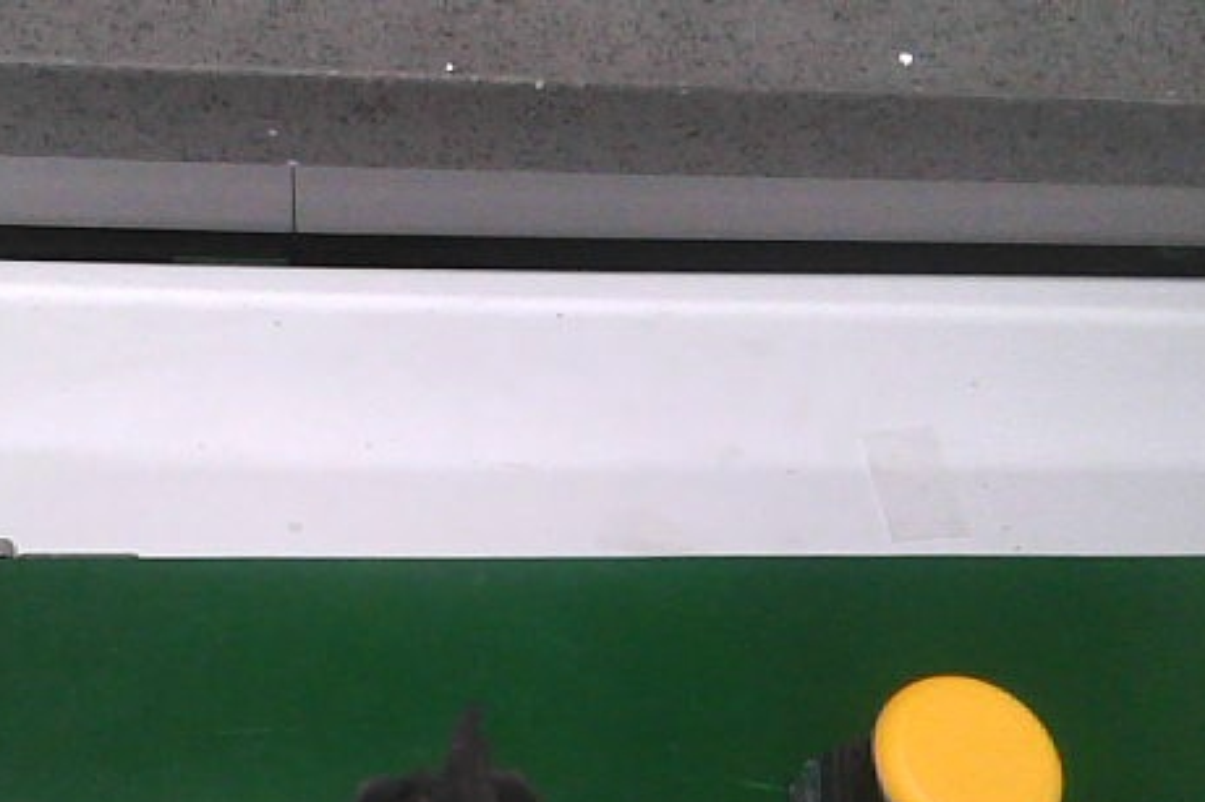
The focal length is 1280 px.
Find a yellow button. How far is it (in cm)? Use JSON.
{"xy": [968, 769], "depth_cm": 27.8}
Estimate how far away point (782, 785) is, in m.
0.336
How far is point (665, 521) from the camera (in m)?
0.455
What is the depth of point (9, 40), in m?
0.405
